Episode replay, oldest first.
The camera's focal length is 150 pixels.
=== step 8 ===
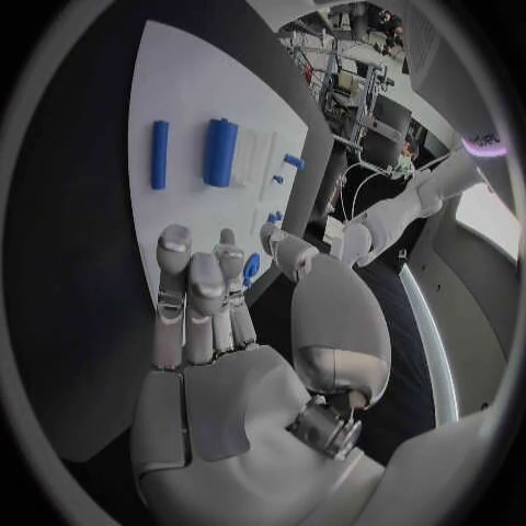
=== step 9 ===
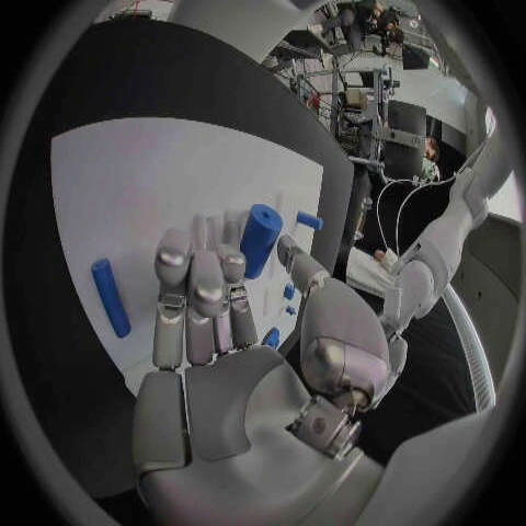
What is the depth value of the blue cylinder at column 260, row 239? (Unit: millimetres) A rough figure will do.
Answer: about 132 millimetres
